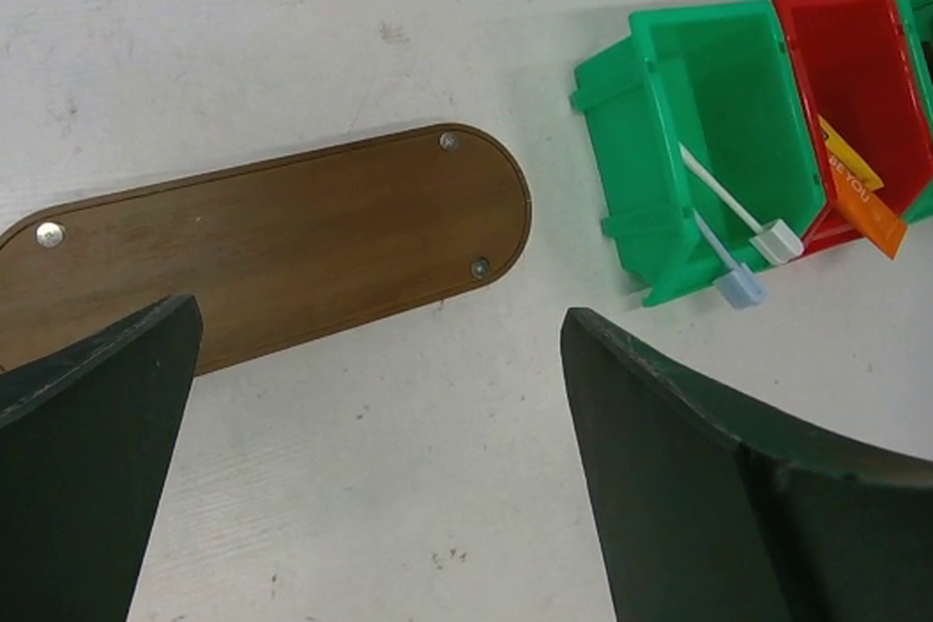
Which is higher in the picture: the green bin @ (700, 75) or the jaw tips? the green bin @ (700, 75)
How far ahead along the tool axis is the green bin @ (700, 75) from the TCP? ~13.2 inches
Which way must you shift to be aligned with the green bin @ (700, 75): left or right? right
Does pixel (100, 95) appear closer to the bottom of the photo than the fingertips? no
